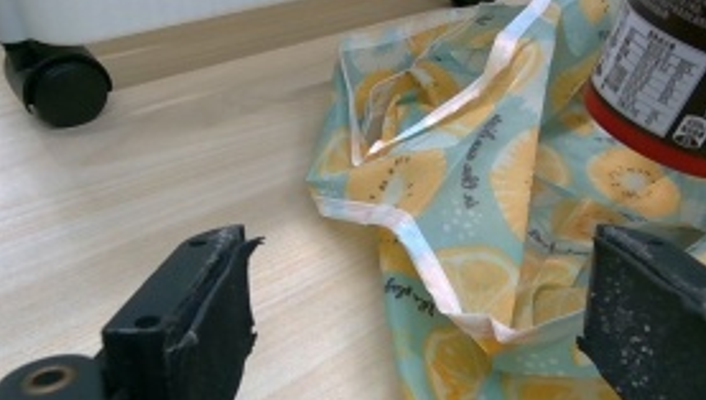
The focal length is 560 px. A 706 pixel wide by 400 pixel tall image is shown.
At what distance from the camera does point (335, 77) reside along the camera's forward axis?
26.6 cm

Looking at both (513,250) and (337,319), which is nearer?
(513,250)

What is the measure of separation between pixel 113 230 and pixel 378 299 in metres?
0.101

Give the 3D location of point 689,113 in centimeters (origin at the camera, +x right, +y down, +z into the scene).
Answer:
(10.3, -2.6, 16.5)

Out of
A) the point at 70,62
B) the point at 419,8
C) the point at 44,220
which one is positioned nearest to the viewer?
the point at 44,220

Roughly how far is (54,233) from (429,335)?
0.139 meters

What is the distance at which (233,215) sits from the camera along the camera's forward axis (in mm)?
220

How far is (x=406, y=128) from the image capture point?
246 mm

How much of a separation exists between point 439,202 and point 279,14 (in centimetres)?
24.4

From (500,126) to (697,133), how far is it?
0.195 feet

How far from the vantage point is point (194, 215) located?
0.218 m

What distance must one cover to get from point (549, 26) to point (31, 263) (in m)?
0.214

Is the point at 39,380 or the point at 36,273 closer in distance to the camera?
the point at 39,380

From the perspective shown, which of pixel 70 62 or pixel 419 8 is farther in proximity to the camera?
pixel 419 8

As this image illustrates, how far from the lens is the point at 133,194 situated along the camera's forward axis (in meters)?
0.223

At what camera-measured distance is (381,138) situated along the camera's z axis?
0.788 feet

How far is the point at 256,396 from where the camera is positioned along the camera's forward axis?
163mm

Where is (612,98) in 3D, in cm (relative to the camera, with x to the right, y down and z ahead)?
(8.8, -3.5, 18.5)

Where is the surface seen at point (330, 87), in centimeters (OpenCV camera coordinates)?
(-1.2, -6.1, 30.6)

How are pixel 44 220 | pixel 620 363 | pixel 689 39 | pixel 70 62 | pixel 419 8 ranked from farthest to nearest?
pixel 419 8
pixel 70 62
pixel 44 220
pixel 689 39
pixel 620 363

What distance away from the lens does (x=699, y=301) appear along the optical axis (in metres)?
0.072

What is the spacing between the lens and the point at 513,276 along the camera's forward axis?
162mm

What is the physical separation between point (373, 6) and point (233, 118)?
0.174m
